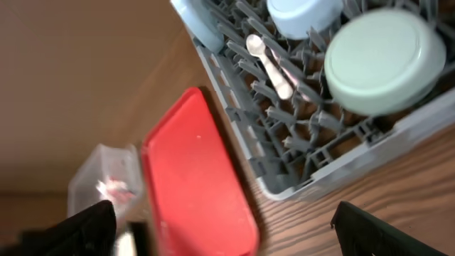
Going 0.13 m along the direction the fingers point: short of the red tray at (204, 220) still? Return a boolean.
True
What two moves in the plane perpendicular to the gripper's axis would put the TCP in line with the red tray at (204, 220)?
Left 0.05 m, down 0.32 m.
